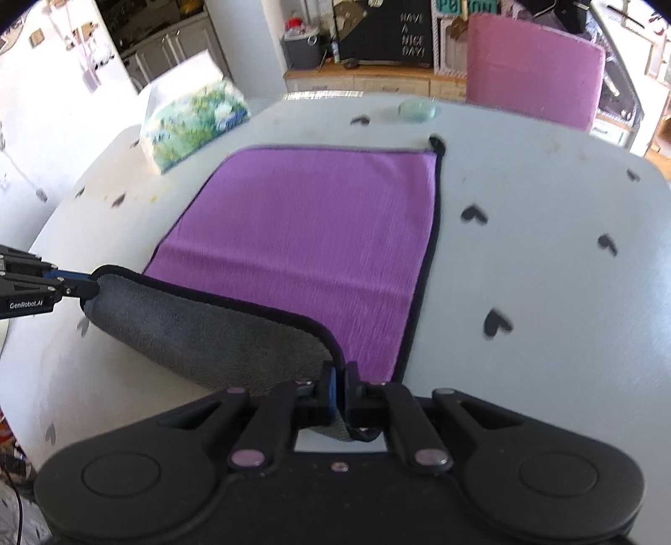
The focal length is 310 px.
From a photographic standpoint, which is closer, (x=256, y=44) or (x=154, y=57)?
(x=256, y=44)

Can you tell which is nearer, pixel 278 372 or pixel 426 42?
pixel 278 372

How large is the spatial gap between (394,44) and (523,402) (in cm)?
200.4

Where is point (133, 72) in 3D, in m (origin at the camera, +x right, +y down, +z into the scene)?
(-1.849, -1.934, 1.782)

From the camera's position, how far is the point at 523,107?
1212mm

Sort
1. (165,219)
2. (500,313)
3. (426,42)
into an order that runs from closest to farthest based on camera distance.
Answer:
(500,313)
(165,219)
(426,42)

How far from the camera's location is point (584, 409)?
0.563 feet

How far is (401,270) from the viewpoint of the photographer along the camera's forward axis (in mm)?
254

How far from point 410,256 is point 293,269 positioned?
102mm

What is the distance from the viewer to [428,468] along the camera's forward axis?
0.169ft

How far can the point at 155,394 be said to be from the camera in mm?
231

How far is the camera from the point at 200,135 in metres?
0.405

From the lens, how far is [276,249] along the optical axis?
286 mm

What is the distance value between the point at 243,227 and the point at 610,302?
37.3 centimetres

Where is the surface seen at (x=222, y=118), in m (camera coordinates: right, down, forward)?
(-0.188, -0.270, 0.409)

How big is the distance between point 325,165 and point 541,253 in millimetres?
249

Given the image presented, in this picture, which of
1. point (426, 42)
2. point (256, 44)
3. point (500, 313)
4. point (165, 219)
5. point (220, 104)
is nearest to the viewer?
point (500, 313)

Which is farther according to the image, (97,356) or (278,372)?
(97,356)

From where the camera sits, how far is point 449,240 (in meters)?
0.267

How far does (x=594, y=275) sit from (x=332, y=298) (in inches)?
9.85

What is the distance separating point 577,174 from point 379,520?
42.6cm

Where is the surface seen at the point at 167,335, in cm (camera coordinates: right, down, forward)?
(-12.2, 3.1, 19.2)

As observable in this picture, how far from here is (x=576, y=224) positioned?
255 mm
